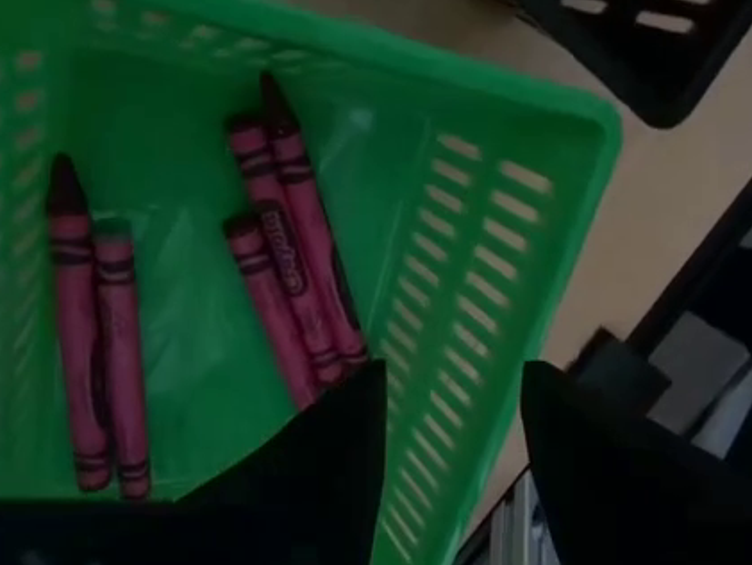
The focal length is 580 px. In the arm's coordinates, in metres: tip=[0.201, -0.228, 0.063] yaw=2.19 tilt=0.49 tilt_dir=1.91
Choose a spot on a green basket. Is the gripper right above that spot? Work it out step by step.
Green basket: pixel (93, 59)
Going straight down, the gripper lands at: (343, 267)
Offset right in the image: about -0.049 m
Offset up in the image: about 0.055 m
Image right, in the arm's axes = (cos(yaw), sin(yaw)) = (cos(2.19), sin(2.19)) = (-0.580, 0.814)
Image up, in the arm's axes = (-sin(yaw), cos(yaw)) = (-0.814, -0.580)
Move = offset right * image right + offset up * image up = -0.049 * (-0.580, 0.814) + 0.055 * (-0.814, -0.580) = (-0.016, -0.072) m
Goal = tip + move = (0.201, -0.228) + (-0.016, -0.072) = (0.185, -0.300) m
Distance to move = sqrt((-0.016)^2 + (-0.072)^2) = 0.074 m
Lined up (within 0.02 m)? 0.074 >= 0.02, so no
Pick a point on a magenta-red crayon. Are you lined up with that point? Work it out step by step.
Magenta-red crayon: pixel (242, 227)
Going straight down, the gripper lands at: (343, 267)
Offset right in the image: about -0.025 m
Offset up in the image: about 0.015 m
Image right, in the arm's axes = (cos(yaw), sin(yaw)) = (cos(2.19), sin(2.19)) = (-0.580, 0.814)
Image up, in the arm's axes = (-sin(yaw), cos(yaw)) = (-0.814, -0.580)
Move = offset right * image right + offset up * image up = -0.025 * (-0.580, 0.814) + 0.015 * (-0.814, -0.580) = (0.002, -0.029) m
Goal = tip + move = (0.201, -0.228) + (0.002, -0.029) = (0.203, -0.257) m
Distance to move = sqrt(0.002^2 + (-0.029)^2) = 0.029 m
Lined up (within 0.02 m)? 0.029 >= 0.02, so no
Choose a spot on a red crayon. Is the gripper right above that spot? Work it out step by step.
Red crayon: pixel (66, 204)
Going straight down, the gripper lands at: (343, 267)
Offset right in the image: about -0.061 m
Offset up in the image: about 0.026 m
Image right, in the arm's axes = (cos(yaw), sin(yaw)) = (cos(2.19), sin(2.19)) = (-0.580, 0.814)
Image up, in the arm's axes = (-sin(yaw), cos(yaw)) = (-0.814, -0.580)
Move = offset right * image right + offset up * image up = -0.061 * (-0.580, 0.814) + 0.026 * (-0.814, -0.580) = (0.014, -0.065) m
Goal = tip + move = (0.201, -0.228) + (0.014, -0.065) = (0.215, -0.293) m
Distance to move = sqrt(0.014^2 + (-0.065)^2) = 0.066 m
Lined up (within 0.02 m)? 0.066 >= 0.02, so no
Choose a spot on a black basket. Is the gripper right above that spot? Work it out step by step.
Black basket: pixel (649, 20)
Going straight down, the gripper lands at: (343, 267)
Offset right in the image: about 0.070 m
Offset up in the image: about 0.061 m
Image right, in the arm's axes = (cos(yaw), sin(yaw)) = (cos(2.19), sin(2.19)) = (-0.580, 0.814)
Image up, in the arm's axes = (-sin(yaw), cos(yaw)) = (-0.814, -0.580)
Move = offset right * image right + offset up * image up = 0.070 * (-0.580, 0.814) + 0.061 * (-0.814, -0.580) = (-0.090, 0.022) m
Goal = tip + move = (0.201, -0.228) + (-0.090, 0.022) = (0.111, -0.206) m
Distance to move = sqrt((-0.090)^2 + 0.022^2) = 0.093 m
Lined up (within 0.02 m)? 0.093 >= 0.02, so no
